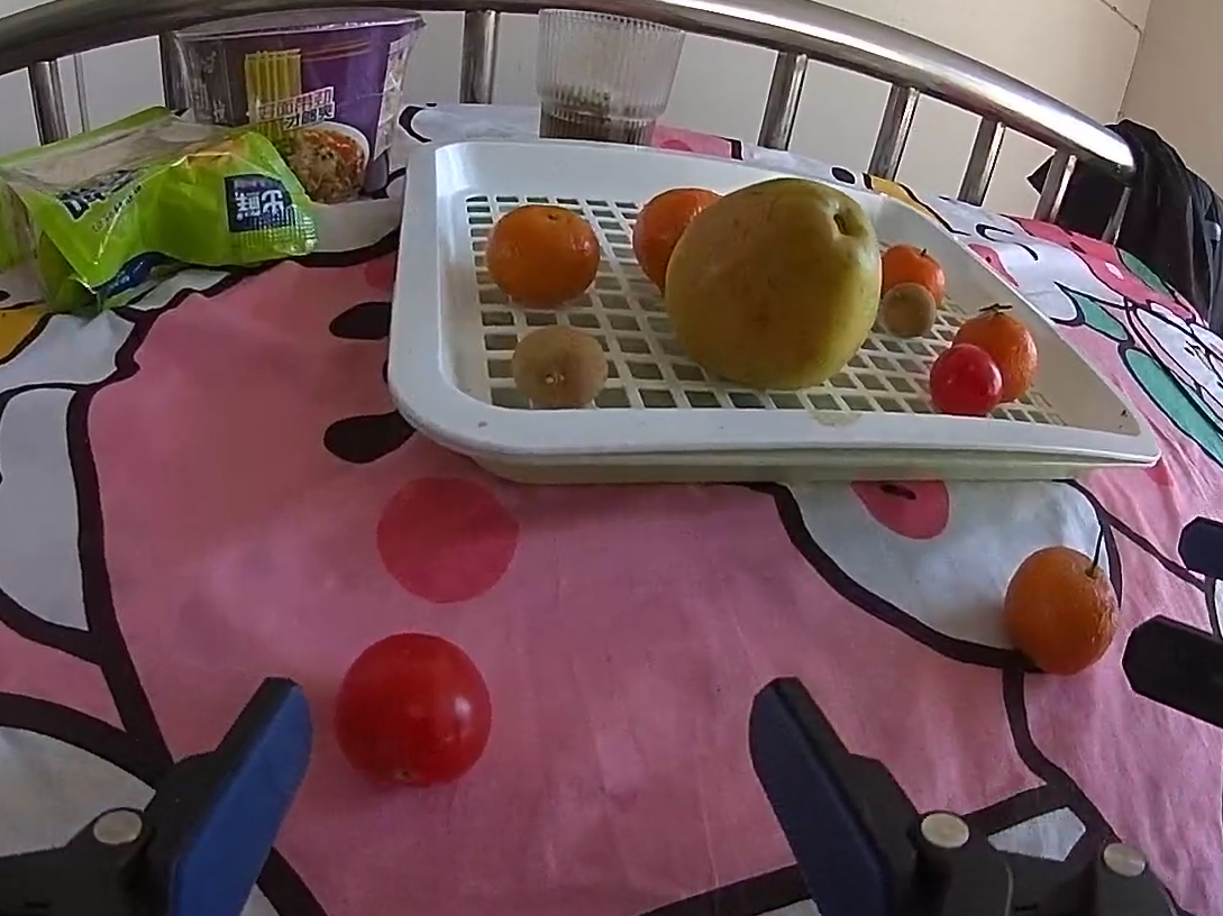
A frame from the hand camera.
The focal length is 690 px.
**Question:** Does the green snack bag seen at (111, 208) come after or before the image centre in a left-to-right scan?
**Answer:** before

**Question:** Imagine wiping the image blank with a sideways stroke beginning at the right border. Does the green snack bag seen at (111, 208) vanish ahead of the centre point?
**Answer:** no

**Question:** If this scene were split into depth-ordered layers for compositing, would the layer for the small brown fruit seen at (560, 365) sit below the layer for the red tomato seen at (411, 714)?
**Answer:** yes

